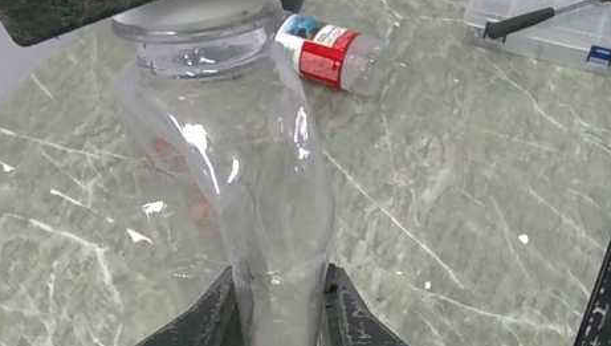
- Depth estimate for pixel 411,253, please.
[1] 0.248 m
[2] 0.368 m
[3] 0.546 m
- 3
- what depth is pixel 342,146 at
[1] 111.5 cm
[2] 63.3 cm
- 2
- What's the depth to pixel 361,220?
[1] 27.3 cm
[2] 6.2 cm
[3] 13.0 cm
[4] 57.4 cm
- 4
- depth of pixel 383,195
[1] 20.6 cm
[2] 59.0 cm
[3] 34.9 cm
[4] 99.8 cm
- 2
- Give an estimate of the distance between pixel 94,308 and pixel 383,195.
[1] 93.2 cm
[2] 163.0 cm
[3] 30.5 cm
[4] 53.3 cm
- 3
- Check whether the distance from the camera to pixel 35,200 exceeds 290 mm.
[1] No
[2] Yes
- 2
